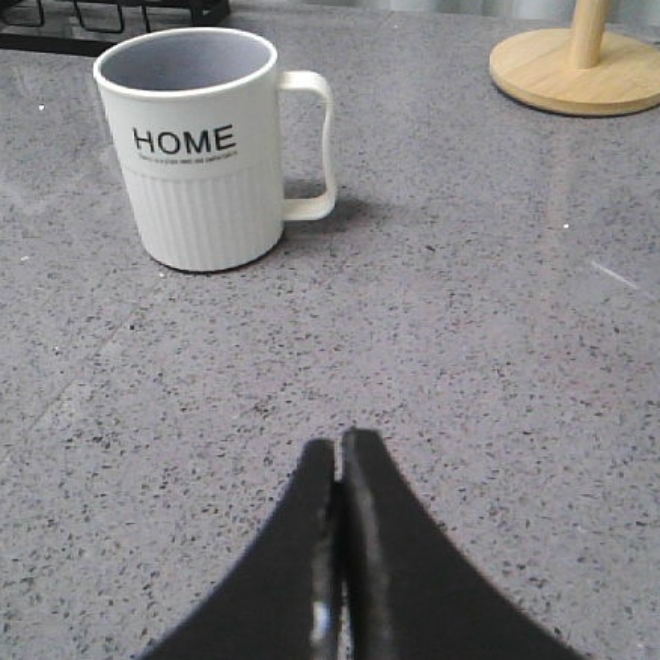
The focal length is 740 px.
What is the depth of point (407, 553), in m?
0.080
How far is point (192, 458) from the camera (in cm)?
26.8
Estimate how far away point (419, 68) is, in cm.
54.9
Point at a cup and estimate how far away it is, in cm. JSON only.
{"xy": [189, 94], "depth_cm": 28.8}
